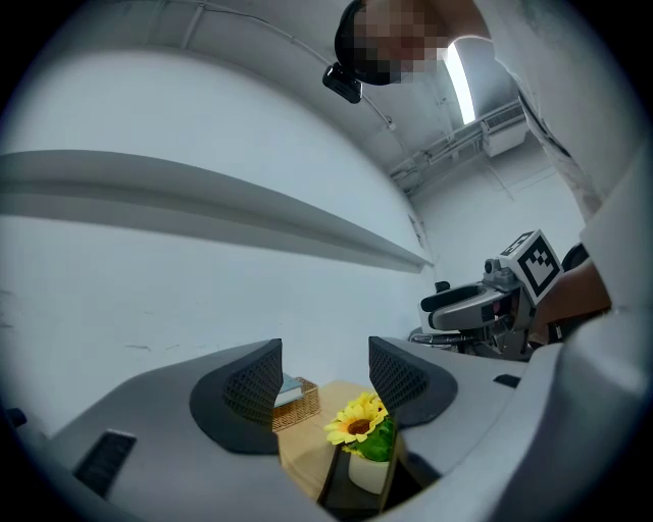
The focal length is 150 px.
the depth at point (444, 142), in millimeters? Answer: 1659 mm.
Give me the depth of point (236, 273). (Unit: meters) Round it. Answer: 0.47 m.
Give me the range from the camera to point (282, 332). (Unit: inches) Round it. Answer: 20 in.
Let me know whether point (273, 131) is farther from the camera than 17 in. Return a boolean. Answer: True
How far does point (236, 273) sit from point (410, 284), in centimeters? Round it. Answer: 163 cm.
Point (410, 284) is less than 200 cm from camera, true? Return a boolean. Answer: True
